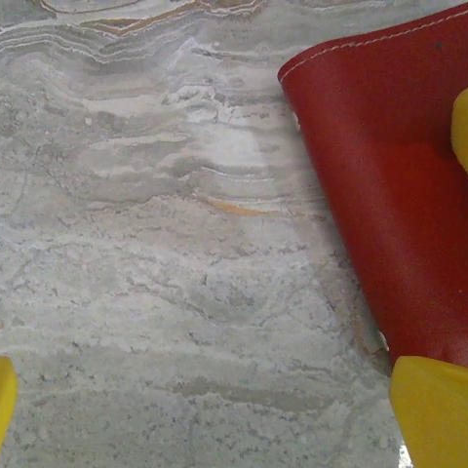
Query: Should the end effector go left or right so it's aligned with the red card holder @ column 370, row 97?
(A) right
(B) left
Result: (A) right
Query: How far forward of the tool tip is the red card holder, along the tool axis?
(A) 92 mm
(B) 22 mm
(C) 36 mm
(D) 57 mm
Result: (D) 57 mm
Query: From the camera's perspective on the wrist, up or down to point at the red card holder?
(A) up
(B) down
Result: (A) up
